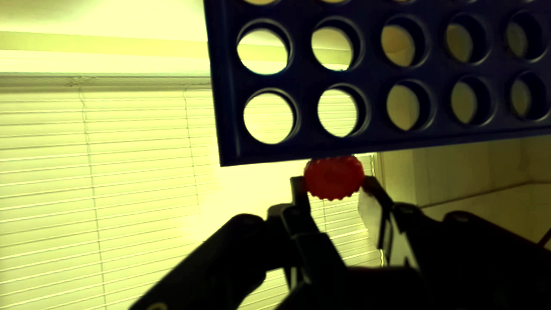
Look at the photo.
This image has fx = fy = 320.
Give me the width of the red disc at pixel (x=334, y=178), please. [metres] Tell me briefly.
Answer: roughly 0.021 m
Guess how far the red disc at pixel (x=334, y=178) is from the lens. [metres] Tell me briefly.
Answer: It's about 0.157 m away.
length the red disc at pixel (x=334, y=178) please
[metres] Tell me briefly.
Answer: Best guess, 0.031 m.
